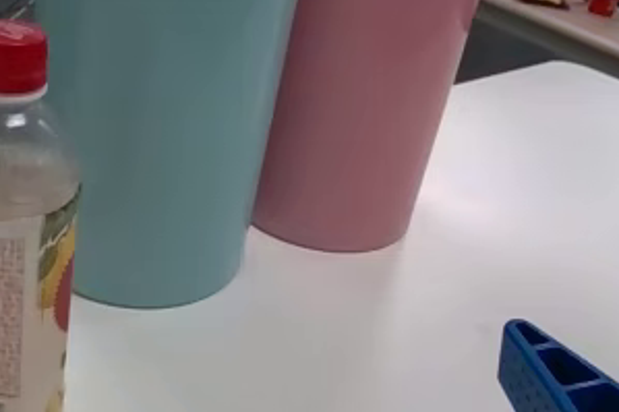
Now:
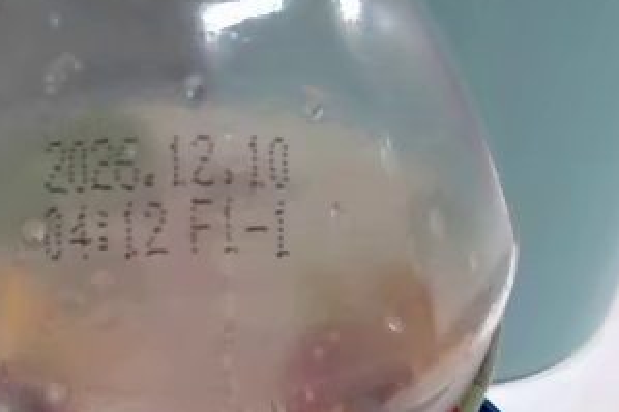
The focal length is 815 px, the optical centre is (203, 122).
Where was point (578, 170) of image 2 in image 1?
[187, 197]
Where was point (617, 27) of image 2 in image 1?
[193, 136]
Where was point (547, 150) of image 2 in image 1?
[171, 187]
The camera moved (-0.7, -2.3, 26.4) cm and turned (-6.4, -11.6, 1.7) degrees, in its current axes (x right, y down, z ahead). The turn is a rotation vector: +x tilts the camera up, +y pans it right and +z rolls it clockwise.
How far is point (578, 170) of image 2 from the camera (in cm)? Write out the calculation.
Same point in image 1: (187, 197)
Lens distortion: small
Without the rotation = (187, 197) rotated by (6.4, 11.6, -1.7) degrees = (354, 104)
Parallax in x = 354 - 578 = -224 px
Pixels from centre = 354 - 203 = 151 px
Depth = (focal length * move right - pixels from centre * move ahead) / parallax = (815 * (-0.7) - 151 * 26.4) / (-224) = (-570.5 - 3986.4) / (-224) = -4556.9 / (-224) = 20.3 cm
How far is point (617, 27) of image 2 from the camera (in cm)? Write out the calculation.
Same point in image 1: (193, 136)
Lens distortion: small
Without the rotation = (193, 136) rotated by (6.4, 11.6, -1.7) degrees = (359, 42)
Parallax in x = 359 - 617 = -258 px
Pixels from centre = 359 - 203 = 156 px
Depth = (focal length * move right - pixels from centre * move ahead) / parallax = (815 * (-0.7) - 156 * 26.4) / (-258) = (-570.5 - 4118.4) / (-258) = -4688.9 / (-258) = 18.2 cm
